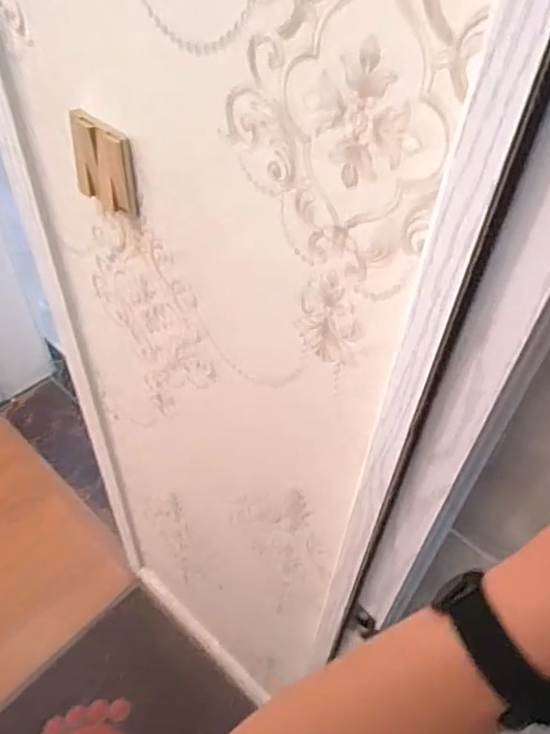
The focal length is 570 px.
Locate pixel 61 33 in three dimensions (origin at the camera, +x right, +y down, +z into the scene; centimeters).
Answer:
(-20.8, -32.4, 55.1)

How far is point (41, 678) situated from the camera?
1.646 metres

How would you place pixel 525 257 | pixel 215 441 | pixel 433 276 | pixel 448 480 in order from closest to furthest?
1. pixel 525 257
2. pixel 433 276
3. pixel 448 480
4. pixel 215 441

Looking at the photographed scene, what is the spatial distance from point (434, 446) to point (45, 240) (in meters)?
0.662

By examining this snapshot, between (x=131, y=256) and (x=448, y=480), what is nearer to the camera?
(x=448, y=480)

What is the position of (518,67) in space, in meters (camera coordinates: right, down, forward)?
(0.095, -0.117, 0.220)

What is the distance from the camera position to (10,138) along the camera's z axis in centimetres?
69.7

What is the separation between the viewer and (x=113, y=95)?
0.534m

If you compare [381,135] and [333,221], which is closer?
[381,135]

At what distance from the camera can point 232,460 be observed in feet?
4.126

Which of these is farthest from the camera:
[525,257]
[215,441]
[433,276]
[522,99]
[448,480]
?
[215,441]

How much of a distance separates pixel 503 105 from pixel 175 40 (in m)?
0.310

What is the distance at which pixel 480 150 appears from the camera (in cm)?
24.6

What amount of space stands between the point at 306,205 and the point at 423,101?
0.127 m

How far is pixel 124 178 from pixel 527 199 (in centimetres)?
44.7

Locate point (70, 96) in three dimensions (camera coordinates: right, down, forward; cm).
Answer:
(-21.1, -27.8, 58.3)

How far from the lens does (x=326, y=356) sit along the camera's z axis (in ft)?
1.671

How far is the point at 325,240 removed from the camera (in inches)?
17.22

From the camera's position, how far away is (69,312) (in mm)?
901

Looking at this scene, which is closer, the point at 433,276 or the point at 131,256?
the point at 433,276

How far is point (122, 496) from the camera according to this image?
4.648 ft

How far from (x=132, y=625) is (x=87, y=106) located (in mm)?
1581

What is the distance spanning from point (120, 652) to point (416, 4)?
1.819 metres
